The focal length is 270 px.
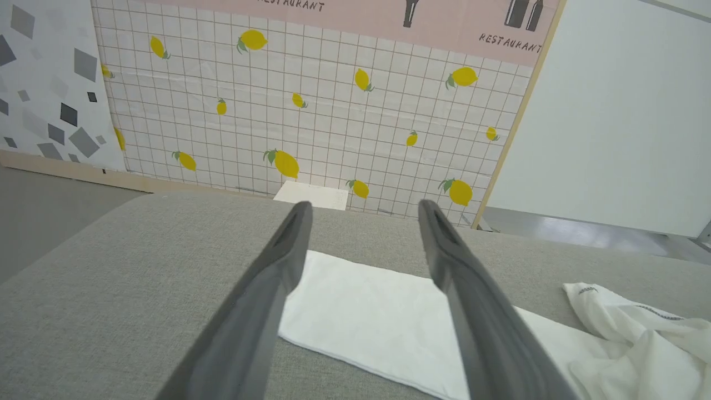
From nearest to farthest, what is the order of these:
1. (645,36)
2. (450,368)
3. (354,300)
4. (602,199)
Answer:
(450,368) → (354,300) → (645,36) → (602,199)

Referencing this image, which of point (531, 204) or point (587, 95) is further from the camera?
point (531, 204)

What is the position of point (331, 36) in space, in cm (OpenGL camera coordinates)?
(-5.9, 41.7, -74.8)

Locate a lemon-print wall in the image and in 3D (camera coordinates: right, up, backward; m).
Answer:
(310, 111), at (-0.130, 0.239, -0.843)

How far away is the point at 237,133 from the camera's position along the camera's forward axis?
2.917 ft

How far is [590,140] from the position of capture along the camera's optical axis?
101.7 cm

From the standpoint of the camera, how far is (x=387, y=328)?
0.786 feet

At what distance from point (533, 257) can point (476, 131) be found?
55.2 centimetres

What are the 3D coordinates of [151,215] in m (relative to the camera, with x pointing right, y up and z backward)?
(-0.270, -0.036, -0.361)

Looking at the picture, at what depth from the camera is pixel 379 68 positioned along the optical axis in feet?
2.55

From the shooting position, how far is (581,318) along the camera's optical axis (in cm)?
27.6

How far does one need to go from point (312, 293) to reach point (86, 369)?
0.571ft

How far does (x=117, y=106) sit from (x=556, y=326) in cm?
121.1

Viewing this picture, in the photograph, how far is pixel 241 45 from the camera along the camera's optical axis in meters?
0.77

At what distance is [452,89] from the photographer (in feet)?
2.59

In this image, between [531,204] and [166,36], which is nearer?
[166,36]

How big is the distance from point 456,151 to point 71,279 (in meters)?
0.89

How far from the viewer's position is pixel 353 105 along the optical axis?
0.83 m
